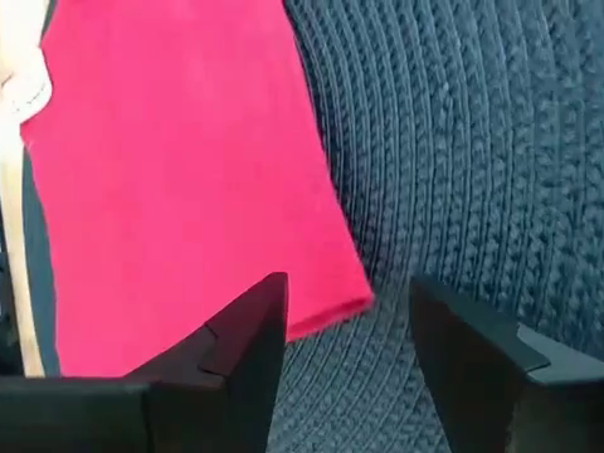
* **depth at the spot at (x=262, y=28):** 14.6 centimetres
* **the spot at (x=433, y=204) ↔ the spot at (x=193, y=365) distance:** 7.4 centimetres
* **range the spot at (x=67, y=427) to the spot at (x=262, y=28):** 14.1 centimetres
